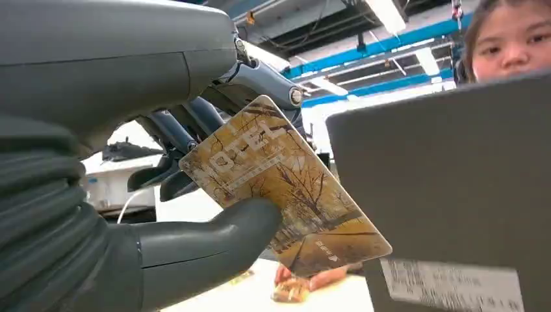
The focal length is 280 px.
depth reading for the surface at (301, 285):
46.6 centimeters
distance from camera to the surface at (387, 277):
17.3 centimeters
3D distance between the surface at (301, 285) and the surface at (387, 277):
32.5 centimeters
